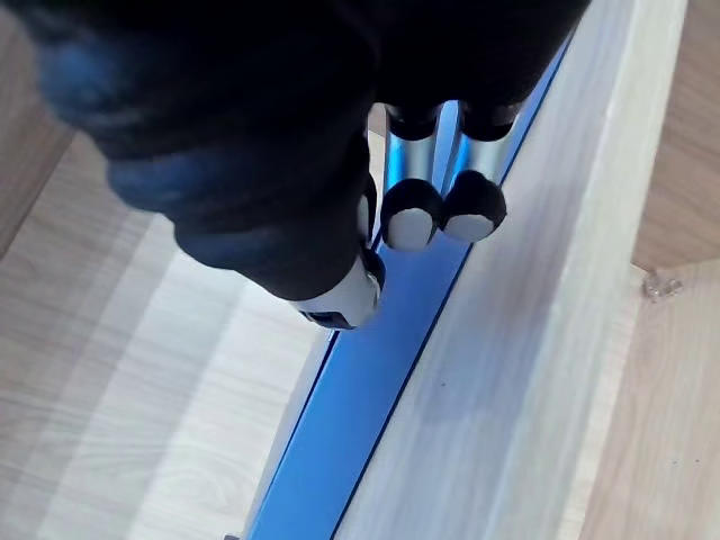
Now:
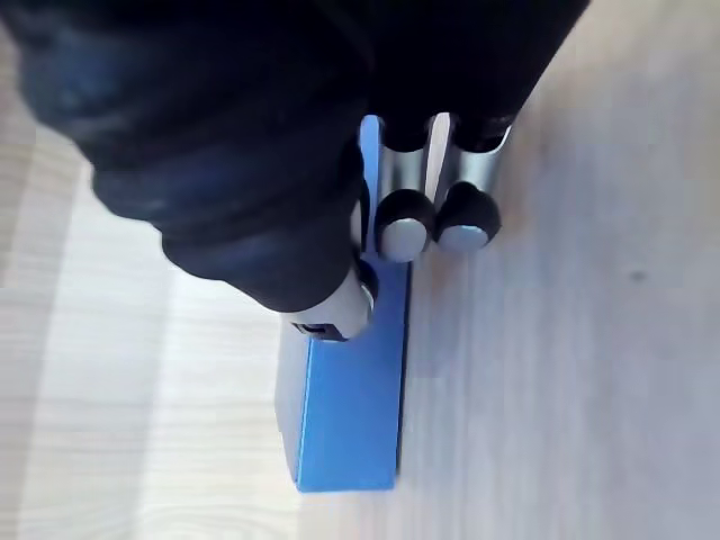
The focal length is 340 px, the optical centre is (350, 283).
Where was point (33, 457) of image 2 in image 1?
[116, 376]
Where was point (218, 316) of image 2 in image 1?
[270, 314]
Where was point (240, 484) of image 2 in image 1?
[247, 448]
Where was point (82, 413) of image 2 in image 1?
[157, 355]
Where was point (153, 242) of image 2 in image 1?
hidden
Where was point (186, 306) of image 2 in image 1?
[249, 300]
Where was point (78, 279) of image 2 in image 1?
[183, 260]
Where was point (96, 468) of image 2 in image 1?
[154, 398]
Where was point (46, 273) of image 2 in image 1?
[165, 250]
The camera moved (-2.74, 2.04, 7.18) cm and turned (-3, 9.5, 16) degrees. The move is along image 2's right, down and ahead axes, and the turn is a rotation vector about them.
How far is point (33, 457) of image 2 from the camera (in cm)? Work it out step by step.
Match in image 1: (116, 376)
Lens distortion: too large to triangulate
Depth ~ 26.9 cm
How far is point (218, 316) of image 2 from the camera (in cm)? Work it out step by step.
Match in image 1: (270, 314)
Lens distortion: small
Without the rotation = (270, 314) rotated by (3, -9.5, -16) degrees = (219, 327)
Disparity in y = 327 - 316 = 11 px
Pixels from centre = 327 - 283 = 44 px
Depth = (focal length * move down - pixels from centre * move ahead) / disparity = (340 * 2.04 - 44 * 7.18) / 11 = (693.6 - 315.92) / 11 = 377.68 / 11 = 34.3 cm
